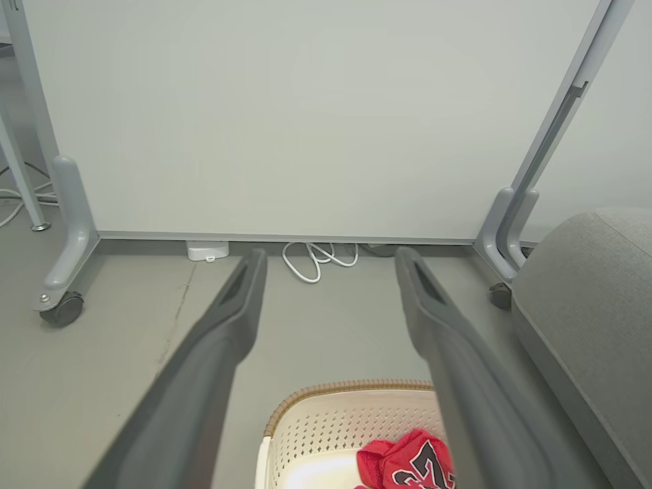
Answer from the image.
Which is closer to the camera if you compare the seat near x=642, y=319 and the surface at x=225, y=27? Format: JSON
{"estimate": "seat near x=642, y=319"}
What's the depth to the numbered garment near x=411, y=462? (Unit: cm) Format: JSON
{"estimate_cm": 44.8}
Is the distance from the camera to the surface at x=553, y=212 greater than the distance to the basket near x=350, y=391? Format: JSON
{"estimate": true}
Tell me the distance from the viewpoint to the surface at x=432, y=105. (Unit: cm) Format: JSON
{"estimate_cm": 63.4}
